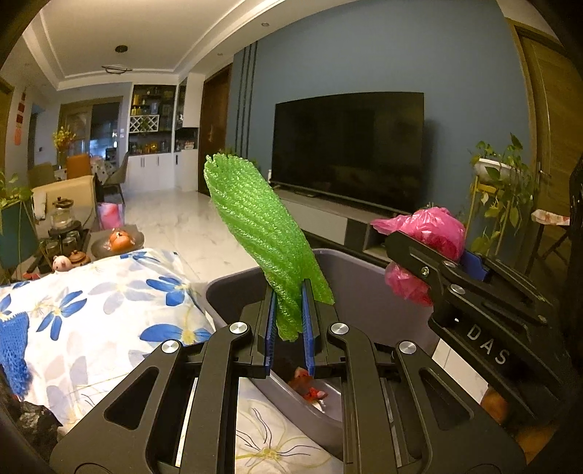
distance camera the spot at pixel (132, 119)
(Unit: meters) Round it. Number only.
3.16
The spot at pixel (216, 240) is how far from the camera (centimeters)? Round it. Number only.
182
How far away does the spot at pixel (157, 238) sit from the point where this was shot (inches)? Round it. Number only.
70
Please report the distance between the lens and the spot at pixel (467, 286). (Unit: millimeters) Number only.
66
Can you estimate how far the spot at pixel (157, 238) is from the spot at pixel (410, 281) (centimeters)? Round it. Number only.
210
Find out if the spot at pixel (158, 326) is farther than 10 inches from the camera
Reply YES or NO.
NO
